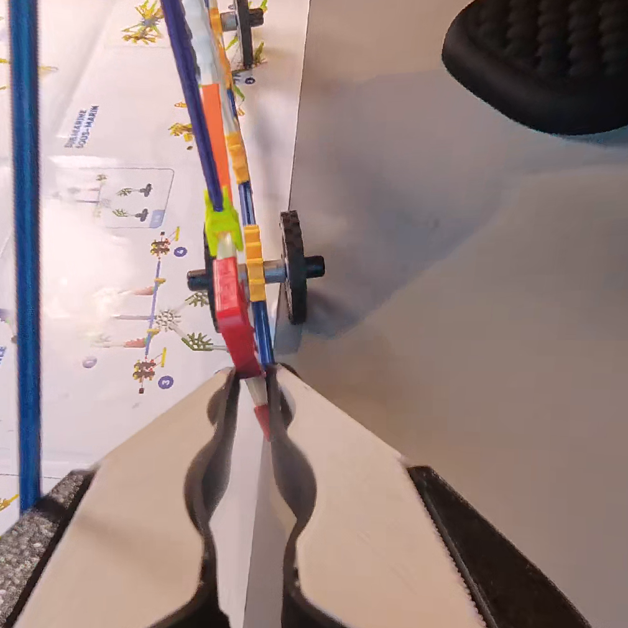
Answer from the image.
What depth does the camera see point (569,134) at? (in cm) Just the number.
31.3
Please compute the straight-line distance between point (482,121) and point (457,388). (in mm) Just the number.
175
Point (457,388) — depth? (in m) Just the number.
0.211
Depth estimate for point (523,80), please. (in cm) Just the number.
31.3
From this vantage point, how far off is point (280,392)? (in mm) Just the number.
122
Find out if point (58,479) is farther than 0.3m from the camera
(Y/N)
N
